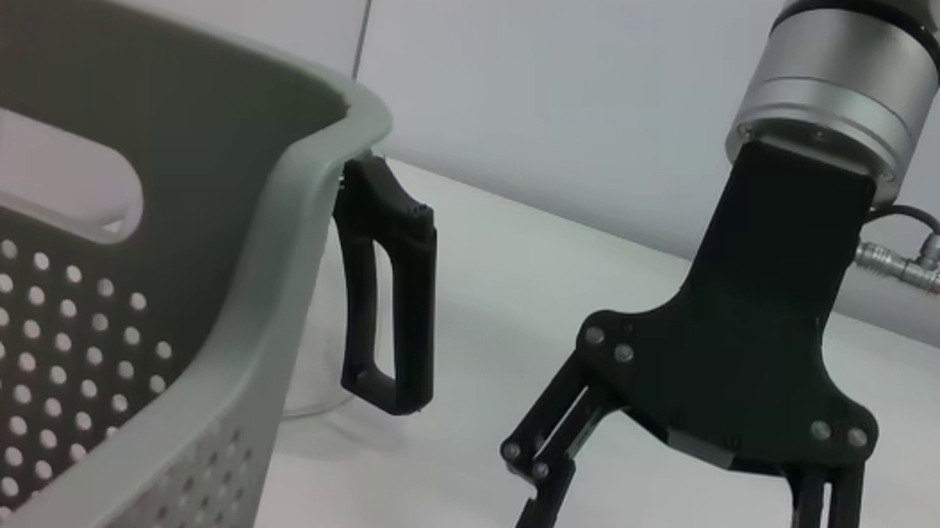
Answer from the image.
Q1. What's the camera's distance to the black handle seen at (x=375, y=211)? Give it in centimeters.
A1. 43.6 centimeters

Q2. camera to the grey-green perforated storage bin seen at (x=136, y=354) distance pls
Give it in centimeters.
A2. 28.8 centimeters

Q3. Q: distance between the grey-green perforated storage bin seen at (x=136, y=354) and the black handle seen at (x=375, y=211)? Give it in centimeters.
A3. 16.0 centimeters

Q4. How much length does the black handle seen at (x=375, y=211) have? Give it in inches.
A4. 4.3 inches

